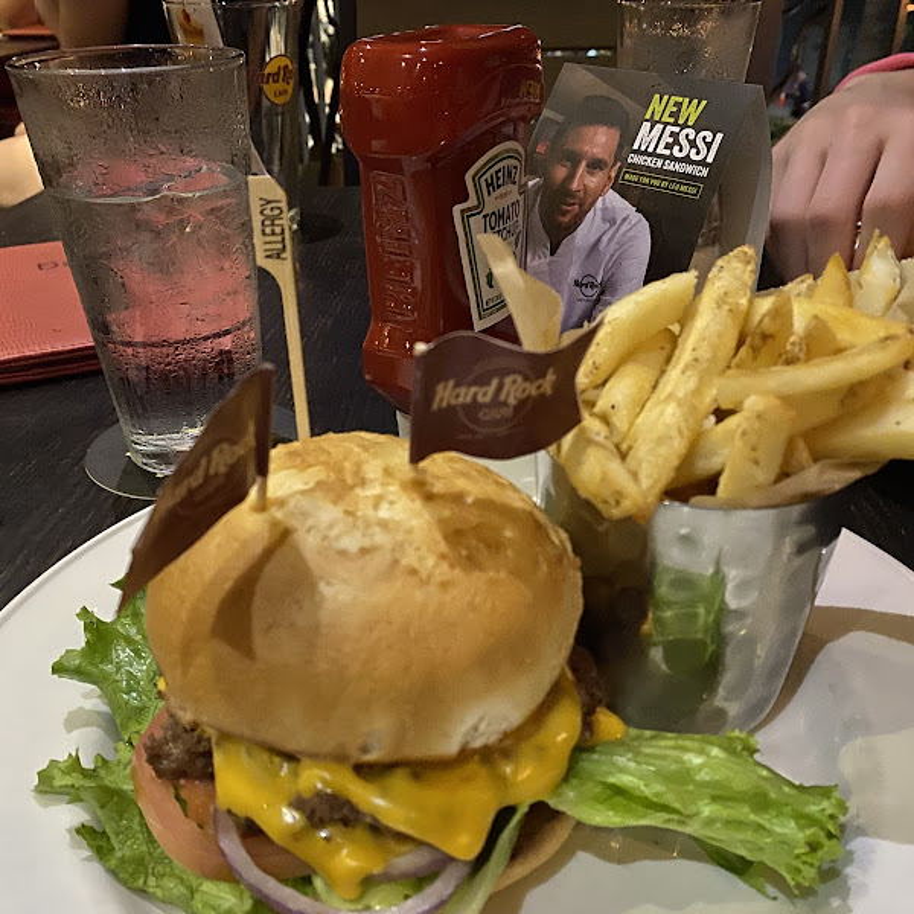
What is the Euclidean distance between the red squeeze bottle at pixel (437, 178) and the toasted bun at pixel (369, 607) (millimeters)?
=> 229 mm
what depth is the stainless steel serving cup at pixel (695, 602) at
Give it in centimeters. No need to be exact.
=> 41 cm
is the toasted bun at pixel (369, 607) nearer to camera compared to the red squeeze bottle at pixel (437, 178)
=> yes
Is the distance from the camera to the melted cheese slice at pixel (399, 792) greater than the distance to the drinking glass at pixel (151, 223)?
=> no
